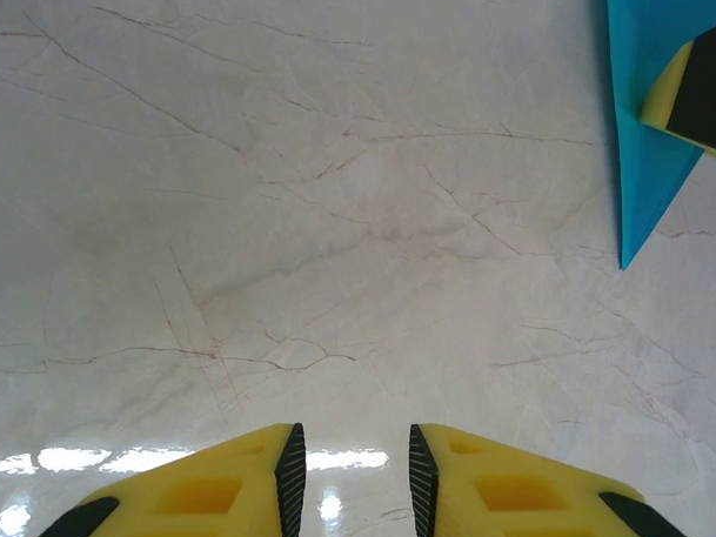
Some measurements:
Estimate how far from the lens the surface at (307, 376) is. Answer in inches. 6.5 in.
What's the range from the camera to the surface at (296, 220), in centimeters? 16.0 cm.
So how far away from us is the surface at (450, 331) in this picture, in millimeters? 190 mm.
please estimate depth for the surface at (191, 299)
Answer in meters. 0.146 m.
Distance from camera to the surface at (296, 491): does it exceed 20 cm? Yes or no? No.
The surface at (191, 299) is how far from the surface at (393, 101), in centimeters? 10.1 cm.
